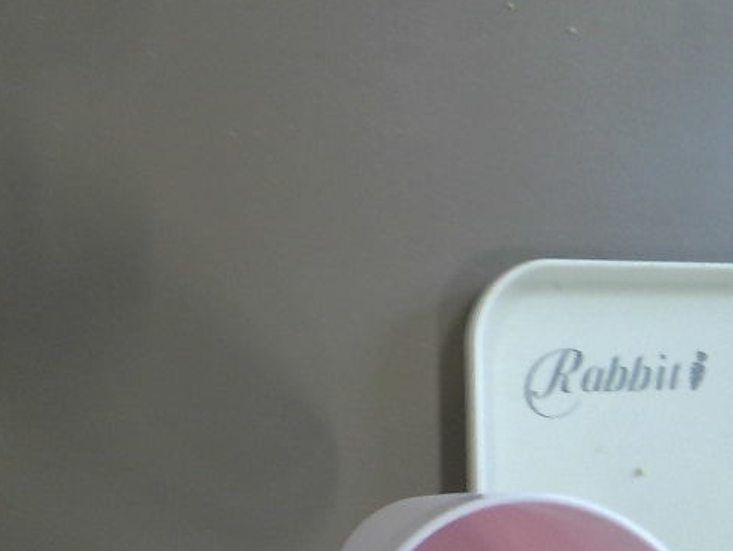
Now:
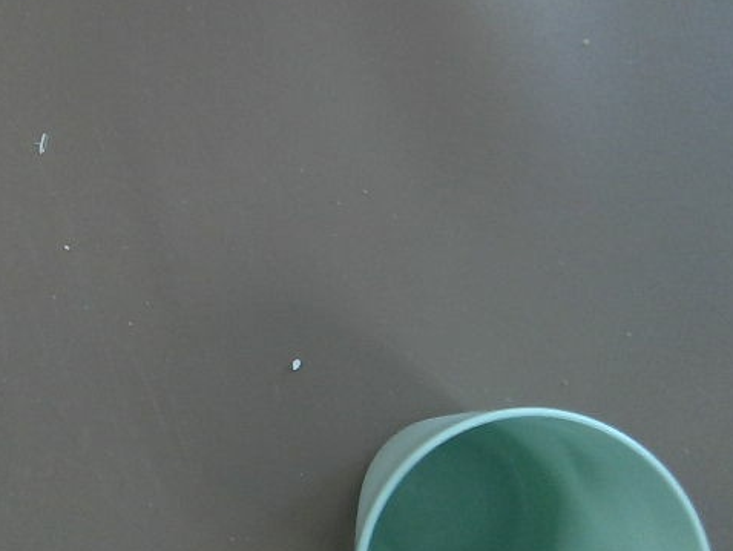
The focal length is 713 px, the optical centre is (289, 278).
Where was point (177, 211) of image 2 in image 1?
out of view
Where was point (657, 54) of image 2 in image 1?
out of view
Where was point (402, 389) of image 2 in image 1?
out of view
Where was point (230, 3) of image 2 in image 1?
out of view
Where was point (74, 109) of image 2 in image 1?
out of view
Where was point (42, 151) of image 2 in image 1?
out of view
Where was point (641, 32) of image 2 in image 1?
out of view
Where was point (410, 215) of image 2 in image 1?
out of view
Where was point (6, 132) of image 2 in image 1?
out of view
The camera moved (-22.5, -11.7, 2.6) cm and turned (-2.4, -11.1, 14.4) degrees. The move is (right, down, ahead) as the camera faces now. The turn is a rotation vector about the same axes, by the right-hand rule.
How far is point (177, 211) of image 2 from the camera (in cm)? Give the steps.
Match in image 1: out of view, so can't triangulate
Estimated depth ≈ 24.2 cm
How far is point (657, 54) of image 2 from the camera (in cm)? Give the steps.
Match in image 1: out of view, so can't triangulate
Estimated depth ≈ 24.8 cm
